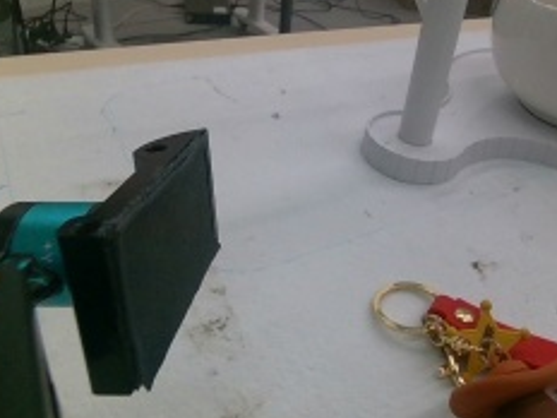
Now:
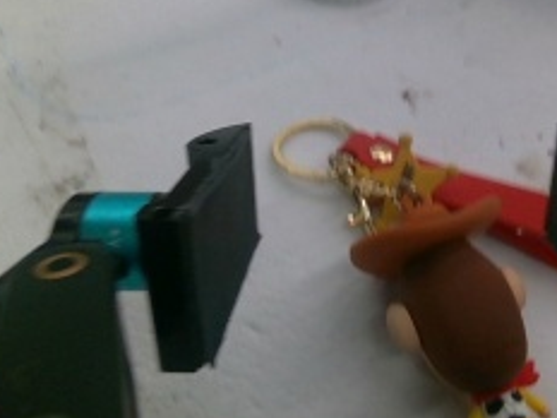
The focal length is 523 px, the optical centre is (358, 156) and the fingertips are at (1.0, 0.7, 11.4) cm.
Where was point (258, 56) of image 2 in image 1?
[352, 226]
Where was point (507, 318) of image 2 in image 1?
out of view
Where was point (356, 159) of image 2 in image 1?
[444, 319]
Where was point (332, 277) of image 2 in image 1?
out of view
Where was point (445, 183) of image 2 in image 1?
[520, 344]
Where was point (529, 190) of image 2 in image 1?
out of view
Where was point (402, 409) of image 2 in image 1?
out of view
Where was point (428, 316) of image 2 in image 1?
out of view
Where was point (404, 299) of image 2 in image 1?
out of view
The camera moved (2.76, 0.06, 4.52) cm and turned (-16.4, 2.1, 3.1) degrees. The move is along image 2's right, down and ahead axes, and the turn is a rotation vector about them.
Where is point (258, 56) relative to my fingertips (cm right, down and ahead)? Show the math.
Same point in image 1: (352, 226)
Lens distortion: small
Without the rotation = (352, 226) rotated by (16.4, -2.1, -3.1) degrees = (332, 76)
Parallax in x = 332 - 258 = 74 px
Pixels from centre = 332 - 358 = -26 px
Depth = (focal length * move right - pixels from centre * move ahead) / parallax = (523 * 2.76 - (-26) * 4.52) / 74 = (1443.48 - (-117.52)) / 74 = 1561 / 74 = 21.1 cm
Right of the camera = (x - centre x) * depth / focal length = (258 - 358) * 21.1 / 523 = -4.0 cm
Down from the camera = (y - centre y) * depth / focal length = (56 - 156) * 21.1 / 523 = -4.0 cm
From the fingertips = (right, down, depth) - fingertips = (-4.0, -4.0, 21.1) - (1.0, 0.7, 11.4) = (-5.0, -4.7, 9.7) cm
Between the fingers? no
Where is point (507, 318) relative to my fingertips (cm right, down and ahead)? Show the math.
Same point in image 1: out of view, so can't triangulate
Depth: about 11.9 cm
Right of the camera = (x - centre x) * depth / focal length = (507 - 358) * 11.9 / 523 = 3.4 cm
Down from the camera = (y - centre y) * depth / focal length = (318 - 156) * 11.9 / 523 = 3.7 cm
From the fingertips = (right, down, depth) - fingertips = (3.4, 3.7, 11.9) - (1.0, 0.7, 11.4) = (2.4, 3.0, 0.5) cm
Between the fingers? no
